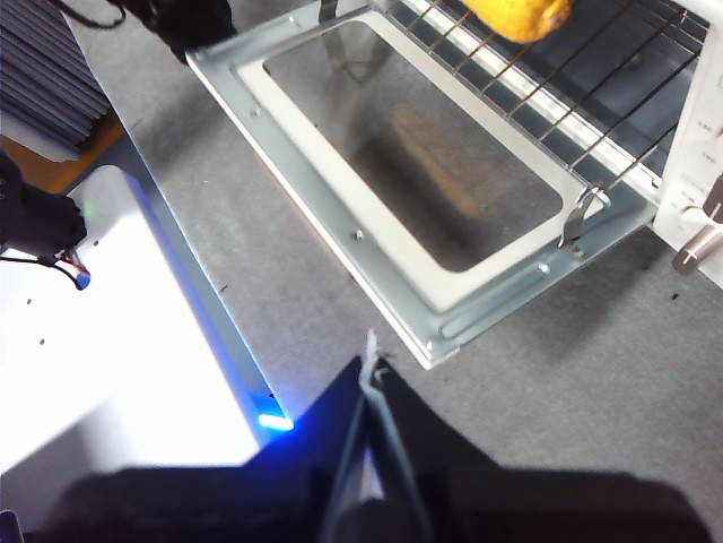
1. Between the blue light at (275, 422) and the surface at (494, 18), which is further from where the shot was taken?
The blue light at (275, 422)
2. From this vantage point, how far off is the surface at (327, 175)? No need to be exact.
Approx. 0.29 m
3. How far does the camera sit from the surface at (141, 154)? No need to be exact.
Approx. 0.51 m
